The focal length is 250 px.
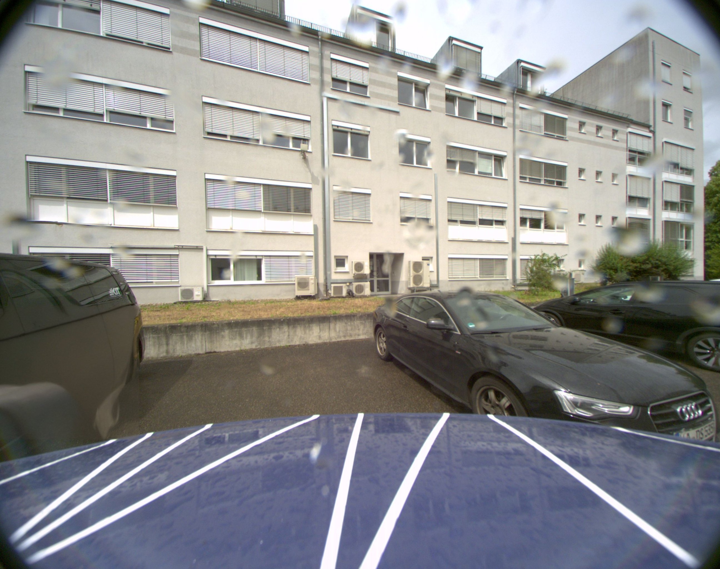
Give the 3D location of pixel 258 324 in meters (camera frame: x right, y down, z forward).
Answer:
(-2.51, 0.89, 6.15)

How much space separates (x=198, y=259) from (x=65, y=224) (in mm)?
4237

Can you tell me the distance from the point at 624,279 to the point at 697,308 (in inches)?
414

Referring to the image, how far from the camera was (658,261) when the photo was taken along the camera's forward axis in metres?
11.7

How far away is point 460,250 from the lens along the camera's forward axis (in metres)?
13.9

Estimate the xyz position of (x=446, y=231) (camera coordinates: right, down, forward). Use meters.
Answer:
(4.61, -2.99, 13.64)

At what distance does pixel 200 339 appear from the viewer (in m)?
5.36

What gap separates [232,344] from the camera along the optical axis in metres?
5.53

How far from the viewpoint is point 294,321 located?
6334 millimetres

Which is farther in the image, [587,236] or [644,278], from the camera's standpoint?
[587,236]

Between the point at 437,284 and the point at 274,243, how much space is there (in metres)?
8.41

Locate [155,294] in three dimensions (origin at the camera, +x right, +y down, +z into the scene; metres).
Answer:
(-7.76, 0.29, 9.52)

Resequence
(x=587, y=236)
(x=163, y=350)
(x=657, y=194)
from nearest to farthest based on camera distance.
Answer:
(x=163, y=350)
(x=587, y=236)
(x=657, y=194)

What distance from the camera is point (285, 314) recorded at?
298 inches

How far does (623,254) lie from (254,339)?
16.8 meters

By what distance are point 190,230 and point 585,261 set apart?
23.2 metres

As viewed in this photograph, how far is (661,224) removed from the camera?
64.7ft

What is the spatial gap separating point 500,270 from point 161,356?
15.9m

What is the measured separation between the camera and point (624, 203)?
60.1 feet

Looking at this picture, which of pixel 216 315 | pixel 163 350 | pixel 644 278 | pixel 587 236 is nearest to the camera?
pixel 163 350

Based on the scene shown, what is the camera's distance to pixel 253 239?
1066 cm

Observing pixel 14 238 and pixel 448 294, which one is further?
pixel 448 294

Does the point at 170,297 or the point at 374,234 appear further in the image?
the point at 374,234
